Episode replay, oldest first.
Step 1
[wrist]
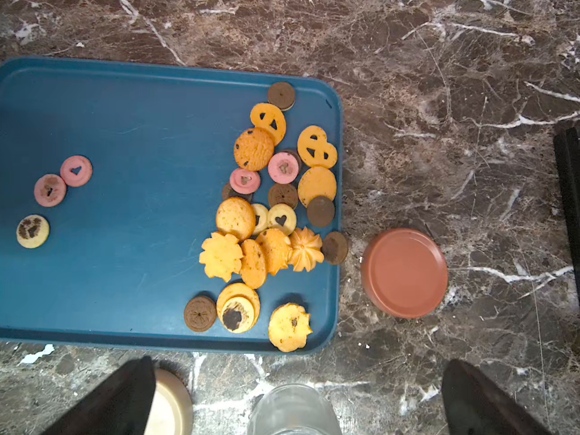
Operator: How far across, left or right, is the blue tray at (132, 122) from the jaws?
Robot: Left: 18.1 cm.
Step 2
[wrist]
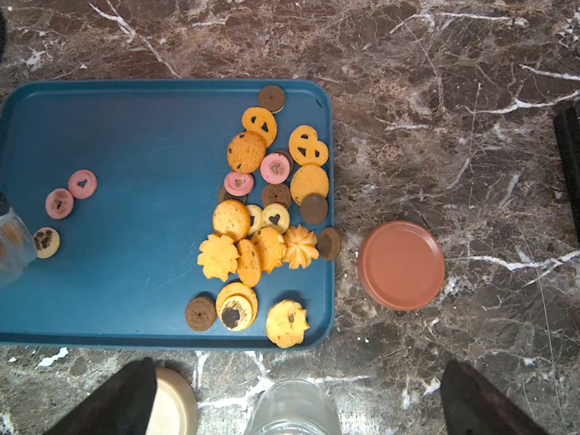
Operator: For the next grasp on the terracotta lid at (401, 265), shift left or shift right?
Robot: Right.
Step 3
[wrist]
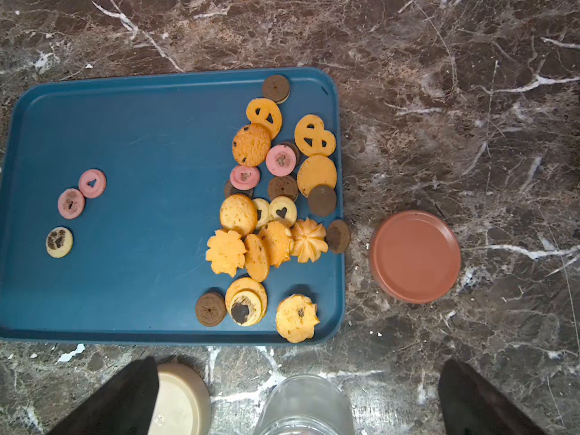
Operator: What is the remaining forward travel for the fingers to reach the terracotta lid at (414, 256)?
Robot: 17.0 cm.
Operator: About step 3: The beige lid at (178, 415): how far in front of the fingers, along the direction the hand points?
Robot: 10.3 cm.
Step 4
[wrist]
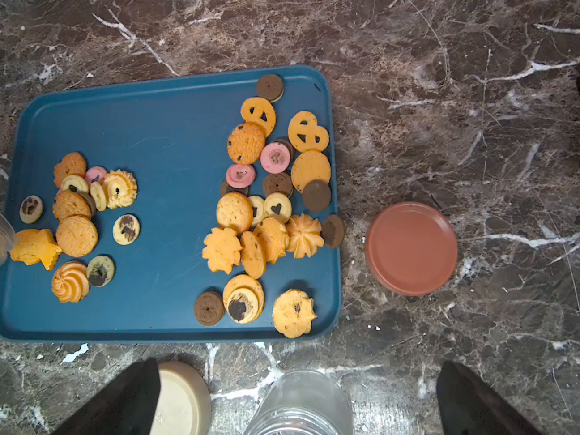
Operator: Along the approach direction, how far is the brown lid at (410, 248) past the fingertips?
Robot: 17.1 cm.
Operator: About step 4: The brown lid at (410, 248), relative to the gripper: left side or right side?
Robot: Right.
